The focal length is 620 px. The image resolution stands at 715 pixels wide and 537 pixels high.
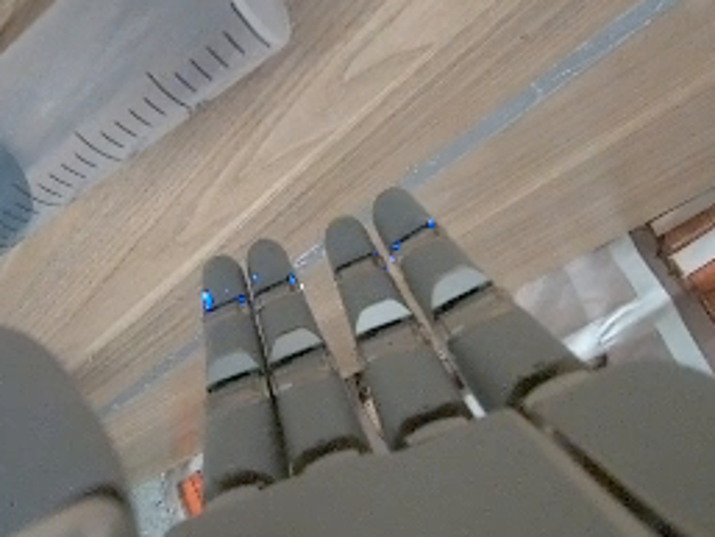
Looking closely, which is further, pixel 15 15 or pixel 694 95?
pixel 694 95

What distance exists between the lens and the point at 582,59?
0.323 metres

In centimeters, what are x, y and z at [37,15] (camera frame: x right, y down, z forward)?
(-10.5, -7.6, 19.1)

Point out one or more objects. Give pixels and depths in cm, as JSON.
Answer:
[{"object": "syringe", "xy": [129, 59], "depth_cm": 16.6}]

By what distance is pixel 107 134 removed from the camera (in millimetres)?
179

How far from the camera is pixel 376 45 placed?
0.263 m

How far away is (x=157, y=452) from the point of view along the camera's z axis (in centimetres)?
77.1

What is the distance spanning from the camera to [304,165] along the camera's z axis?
0.320 m

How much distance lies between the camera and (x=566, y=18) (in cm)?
29.0

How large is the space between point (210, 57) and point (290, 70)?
0.093 metres

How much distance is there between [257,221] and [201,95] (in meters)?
0.173

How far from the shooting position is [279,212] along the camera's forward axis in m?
0.350

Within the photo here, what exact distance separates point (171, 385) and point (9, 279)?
0.255 metres

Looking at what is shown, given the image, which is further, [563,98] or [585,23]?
[563,98]

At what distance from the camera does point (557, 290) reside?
23.17 inches

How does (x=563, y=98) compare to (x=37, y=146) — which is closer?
(x=37, y=146)

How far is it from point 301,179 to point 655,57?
182 mm

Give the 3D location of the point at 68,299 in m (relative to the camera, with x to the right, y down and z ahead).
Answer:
(-0.178, 0.017, 0.354)
